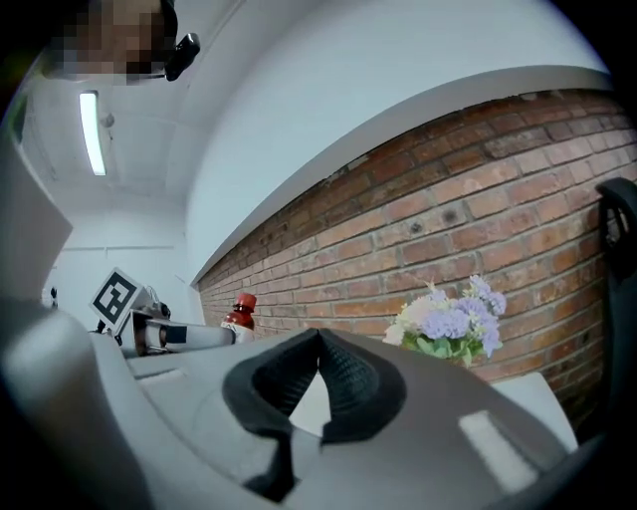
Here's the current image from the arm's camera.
| shallower of the spot at (250, 297) and the spot at (290, 300) | The spot at (250, 297) |
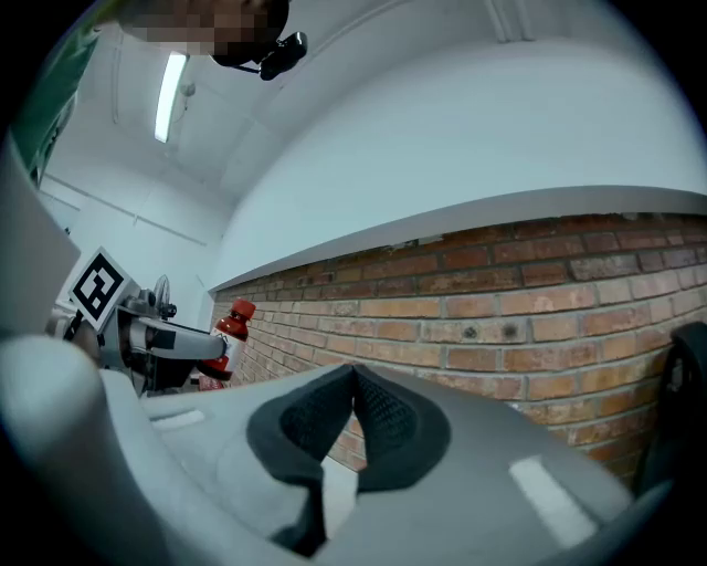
| shallower of the spot at (260, 344) and the spot at (202, 233) | The spot at (260, 344) |
